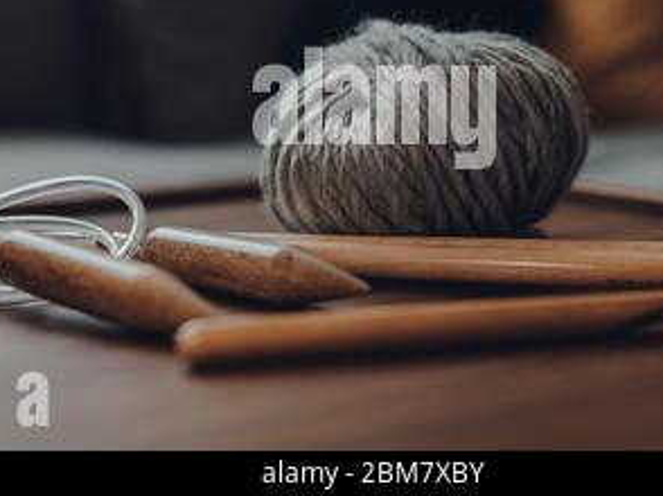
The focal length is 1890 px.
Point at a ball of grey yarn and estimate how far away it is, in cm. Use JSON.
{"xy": [431, 167], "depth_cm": 66.8}
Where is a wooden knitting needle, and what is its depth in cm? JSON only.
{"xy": [607, 262], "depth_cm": 63.2}
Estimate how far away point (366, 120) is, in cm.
66.6
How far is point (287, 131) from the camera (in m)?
0.688
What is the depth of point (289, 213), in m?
0.692
